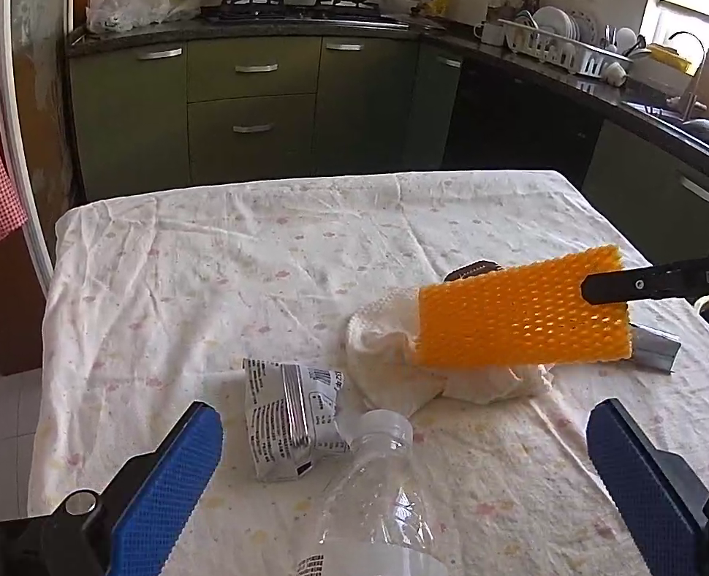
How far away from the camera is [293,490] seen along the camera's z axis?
0.745ft

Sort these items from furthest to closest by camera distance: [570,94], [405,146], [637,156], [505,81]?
[405,146]
[505,81]
[570,94]
[637,156]

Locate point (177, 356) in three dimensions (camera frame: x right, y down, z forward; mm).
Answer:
(-122, 46, 291)

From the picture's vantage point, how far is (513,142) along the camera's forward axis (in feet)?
4.079

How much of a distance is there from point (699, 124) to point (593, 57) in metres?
0.477

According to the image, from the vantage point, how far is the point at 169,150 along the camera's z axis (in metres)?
1.404

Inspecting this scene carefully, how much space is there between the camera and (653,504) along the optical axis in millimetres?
68

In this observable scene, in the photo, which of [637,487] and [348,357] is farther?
[348,357]

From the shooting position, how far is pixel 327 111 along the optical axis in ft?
5.128

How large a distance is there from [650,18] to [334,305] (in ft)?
5.436

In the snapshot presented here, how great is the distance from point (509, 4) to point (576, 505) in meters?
1.939

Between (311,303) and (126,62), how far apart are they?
4.210 ft

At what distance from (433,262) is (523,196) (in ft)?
0.642

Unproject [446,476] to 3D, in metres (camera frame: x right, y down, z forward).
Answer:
(0.051, 0.109, 0.240)

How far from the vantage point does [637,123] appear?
0.843m

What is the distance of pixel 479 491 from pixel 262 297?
0.213 metres

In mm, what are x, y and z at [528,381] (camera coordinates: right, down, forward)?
(115, 63, 280)

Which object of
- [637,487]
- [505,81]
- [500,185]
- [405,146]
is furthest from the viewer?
[405,146]

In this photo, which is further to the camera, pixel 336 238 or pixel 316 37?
pixel 316 37

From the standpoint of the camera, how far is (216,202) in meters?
0.416

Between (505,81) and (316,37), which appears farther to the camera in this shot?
(316,37)

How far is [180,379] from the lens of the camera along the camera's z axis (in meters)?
0.275

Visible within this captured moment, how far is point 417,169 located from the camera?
1739 mm
